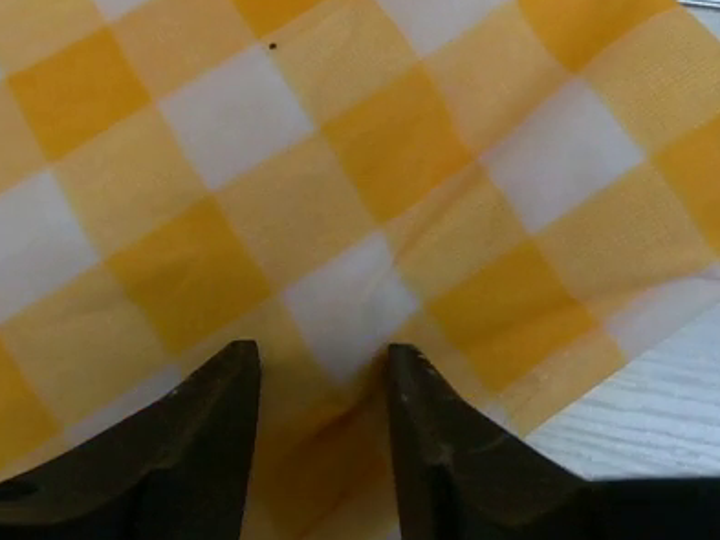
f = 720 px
Work out how far left or right the cloth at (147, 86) is from the claw. (Unit: mm)
Answer:
left 42 millimetres
